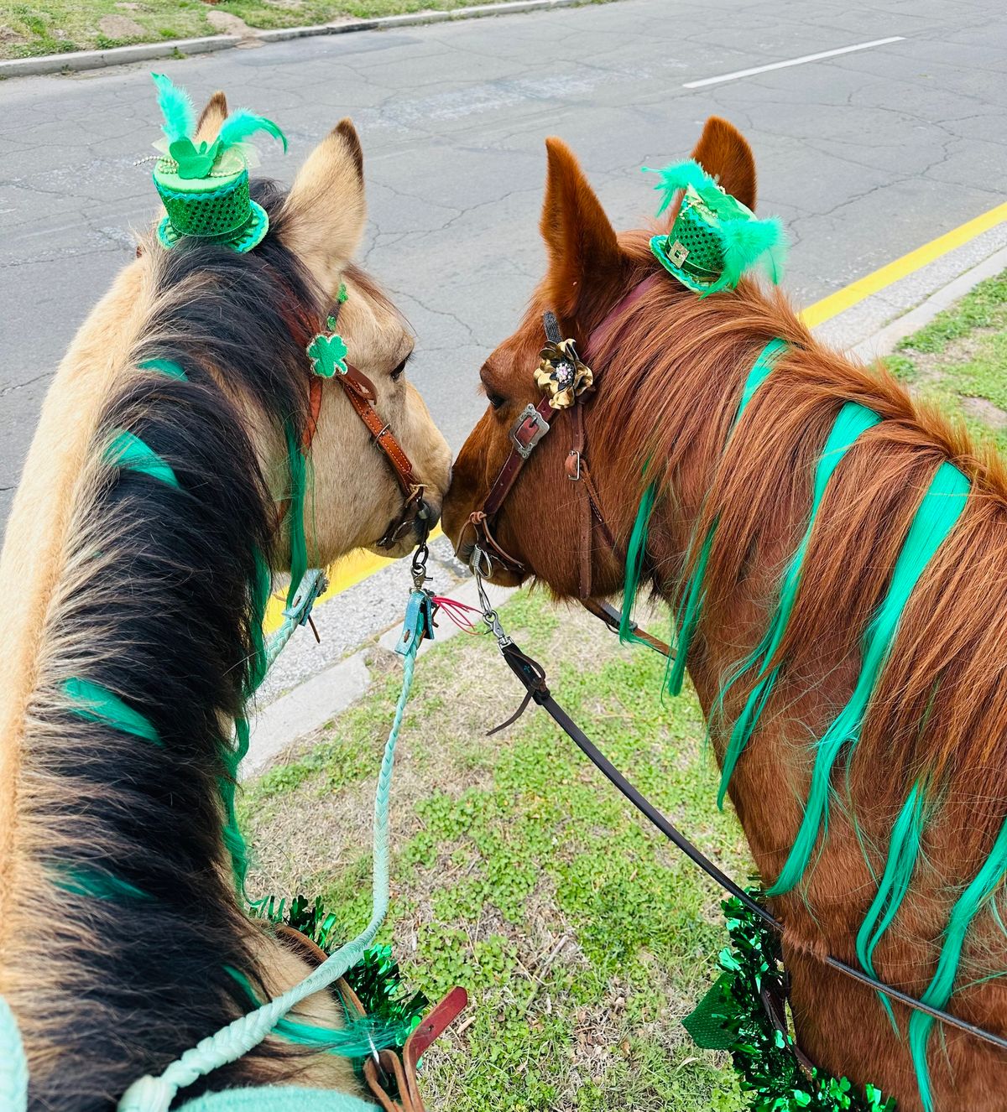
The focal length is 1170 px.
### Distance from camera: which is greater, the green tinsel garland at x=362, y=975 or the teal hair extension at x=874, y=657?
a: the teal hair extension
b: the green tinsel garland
b

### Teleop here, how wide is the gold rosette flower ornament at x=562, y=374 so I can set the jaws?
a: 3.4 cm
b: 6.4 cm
b

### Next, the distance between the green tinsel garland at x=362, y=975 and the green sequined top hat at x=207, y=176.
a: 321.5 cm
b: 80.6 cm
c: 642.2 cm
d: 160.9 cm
b

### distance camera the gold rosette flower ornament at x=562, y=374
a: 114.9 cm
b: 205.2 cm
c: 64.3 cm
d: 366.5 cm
a

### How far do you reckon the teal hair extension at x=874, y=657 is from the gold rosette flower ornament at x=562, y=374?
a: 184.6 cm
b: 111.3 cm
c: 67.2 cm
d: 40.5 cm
d

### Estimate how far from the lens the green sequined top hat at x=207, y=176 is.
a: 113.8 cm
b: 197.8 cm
a

